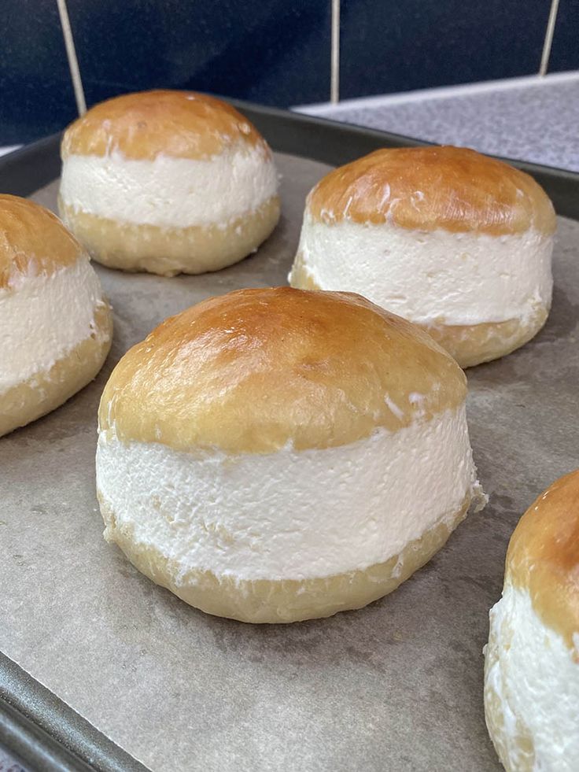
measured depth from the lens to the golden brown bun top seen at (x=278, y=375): 11.5 in.
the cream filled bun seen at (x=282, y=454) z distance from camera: 11.3 in.
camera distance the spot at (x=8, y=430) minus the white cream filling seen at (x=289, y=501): 2.8 in.
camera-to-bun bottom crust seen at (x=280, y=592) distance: 11.7 in.
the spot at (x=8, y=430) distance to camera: 14.3 in.
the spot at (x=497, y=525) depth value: 13.1 in.
